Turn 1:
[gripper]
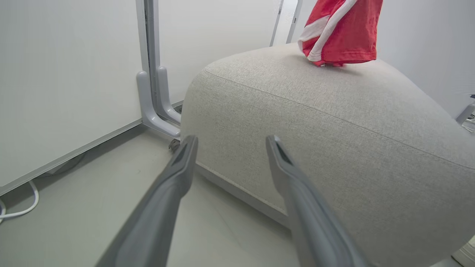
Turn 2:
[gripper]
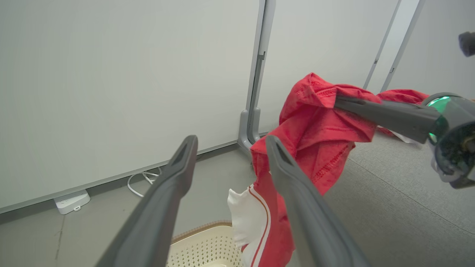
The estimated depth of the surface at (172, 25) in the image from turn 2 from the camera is 53.5 centimeters.
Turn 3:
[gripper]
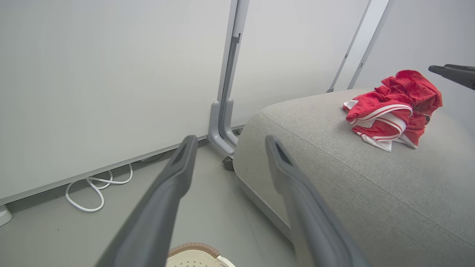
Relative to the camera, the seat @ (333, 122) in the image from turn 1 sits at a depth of 27.3 centimeters.
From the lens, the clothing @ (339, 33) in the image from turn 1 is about 36.0 centimeters away.
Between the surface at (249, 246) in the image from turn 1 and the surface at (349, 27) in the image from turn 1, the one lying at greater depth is the surface at (249, 246) in the image from turn 1.
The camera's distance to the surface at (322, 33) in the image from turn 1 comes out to 36.6 centimeters.
